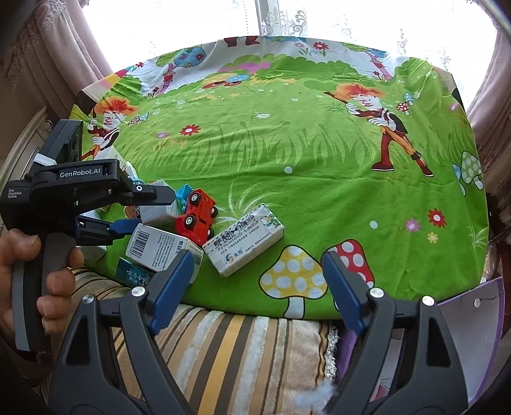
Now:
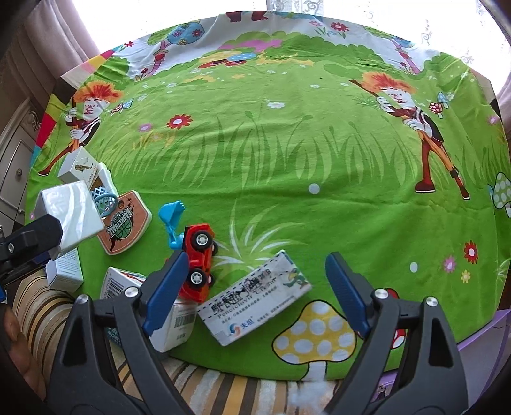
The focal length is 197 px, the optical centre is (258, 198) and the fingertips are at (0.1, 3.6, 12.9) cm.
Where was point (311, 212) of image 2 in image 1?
[286, 185]
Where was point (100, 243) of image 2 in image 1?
[125, 215]
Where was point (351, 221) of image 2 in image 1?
[316, 190]
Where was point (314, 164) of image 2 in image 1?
[289, 154]
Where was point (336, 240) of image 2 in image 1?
[305, 203]
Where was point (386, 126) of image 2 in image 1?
[350, 125]
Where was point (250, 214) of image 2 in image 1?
[242, 188]
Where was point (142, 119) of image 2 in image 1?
[159, 129]
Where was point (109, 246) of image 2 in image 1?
[135, 215]
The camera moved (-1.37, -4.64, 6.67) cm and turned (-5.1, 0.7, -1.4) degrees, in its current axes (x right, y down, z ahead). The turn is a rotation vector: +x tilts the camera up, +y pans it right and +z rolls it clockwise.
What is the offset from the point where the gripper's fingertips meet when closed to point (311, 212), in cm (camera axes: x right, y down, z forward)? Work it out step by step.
In image 1: (286, 185)
Lens distortion: small
Corrected for the turn = (286, 185) rotated by (5.1, -0.7, 1.4) degrees = (284, 168)
Disparity in y = 168 - 212 = -44 px
Pixels from centre = 168 - 198 = -30 px
Depth = (focal length * move down - pixels from centre * move ahead) / disparity = (197 * (-4.64) - (-30) * 6.67) / (-44) = (-914.08 - (-200.1)) / (-44) = -713.98 / (-44) = 16.2 cm
Right of the camera = (x - centre x) * depth / focal length = (311 - 258) * 16.2 / 197 = 4.4 cm
Down from the camera = (y - centre y) * depth / focal length = (212 - 198) * 16.2 / 197 = 1.2 cm
From the fingertips = (right, down, depth) - fingertips = (4.4, 1.2, 16.2) - (0.1, 3.6, 12.9) = (4.3, -2.4, 3.3) cm
Between the fingers? no
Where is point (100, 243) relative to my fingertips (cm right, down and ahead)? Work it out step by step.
In image 1: (125, 215)
Lens distortion: too large to triangulate
Depth by eye: about 16.3 cm
Right of the camera: about -17.7 cm
Down from the camera: about 5.0 cm
From the fingertips = (right, down, depth) - fingertips = (-17.7, 5.0, 16.3) - (0.1, 3.6, 12.9) = (-17.8, 1.4, 3.4) cm
Between the fingers? no
